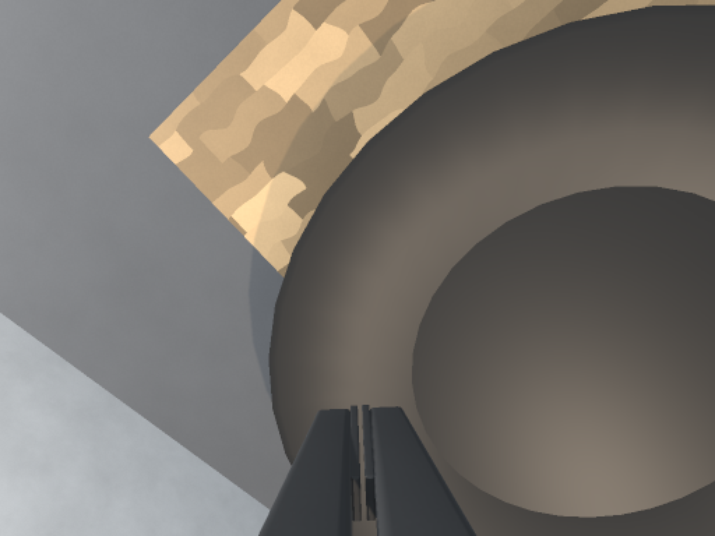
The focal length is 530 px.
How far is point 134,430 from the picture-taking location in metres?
0.672

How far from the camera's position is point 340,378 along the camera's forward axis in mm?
209

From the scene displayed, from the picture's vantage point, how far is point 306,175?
19.3 cm

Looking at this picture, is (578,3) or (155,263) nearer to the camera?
(578,3)

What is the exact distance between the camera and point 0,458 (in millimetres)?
533

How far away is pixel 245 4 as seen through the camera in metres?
0.174

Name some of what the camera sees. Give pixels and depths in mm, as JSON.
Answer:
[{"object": "plate", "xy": [529, 282], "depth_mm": 199}]

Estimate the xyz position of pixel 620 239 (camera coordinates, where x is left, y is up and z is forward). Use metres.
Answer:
(-0.095, 0.010, 0.190)

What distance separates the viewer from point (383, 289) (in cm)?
19.7

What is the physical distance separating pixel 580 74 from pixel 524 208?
4.7cm

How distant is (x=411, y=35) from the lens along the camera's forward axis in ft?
0.572

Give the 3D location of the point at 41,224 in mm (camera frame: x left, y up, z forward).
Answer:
(124, 17, 208)

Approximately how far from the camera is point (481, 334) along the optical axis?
0.208 meters

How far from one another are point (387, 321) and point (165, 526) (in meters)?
0.544

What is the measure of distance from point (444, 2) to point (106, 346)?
0.189 metres

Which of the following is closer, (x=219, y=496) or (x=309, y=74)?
(x=309, y=74)

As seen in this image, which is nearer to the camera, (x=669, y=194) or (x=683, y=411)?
(x=669, y=194)

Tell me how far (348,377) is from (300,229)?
6.1cm
